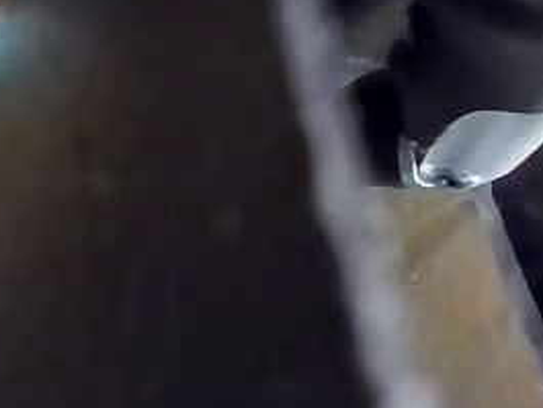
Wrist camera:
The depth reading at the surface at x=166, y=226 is 6.0 cm.
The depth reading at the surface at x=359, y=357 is 5.5 cm.
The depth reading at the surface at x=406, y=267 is 8.4 cm.
